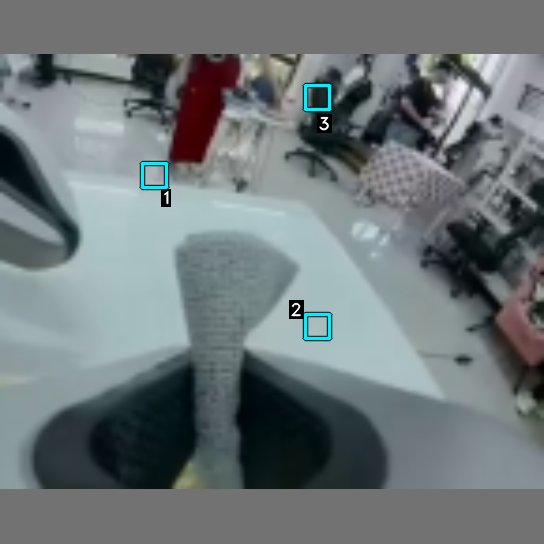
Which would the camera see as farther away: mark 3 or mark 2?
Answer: mark 3
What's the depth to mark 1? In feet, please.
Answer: about 6.2 ft
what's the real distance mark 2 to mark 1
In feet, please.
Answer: about 6.5 ft
